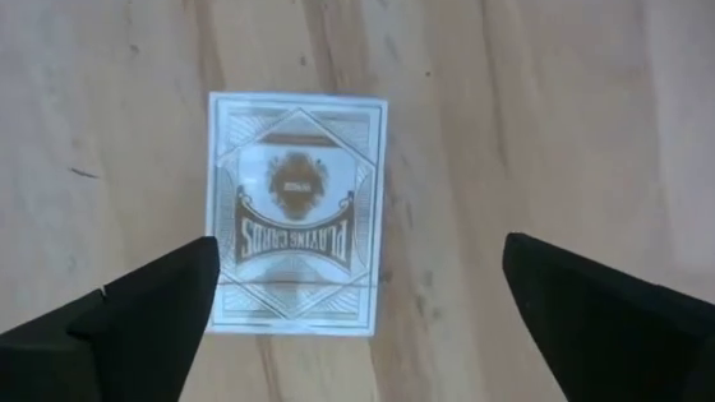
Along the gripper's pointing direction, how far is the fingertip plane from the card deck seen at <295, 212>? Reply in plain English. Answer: The forward distance from the fingertips along the gripper's axis to the card deck seen at <295, 212> is 4.4 cm.
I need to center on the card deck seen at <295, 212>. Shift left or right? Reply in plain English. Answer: The card deck seen at <295, 212> is positioned to the gripper's left.
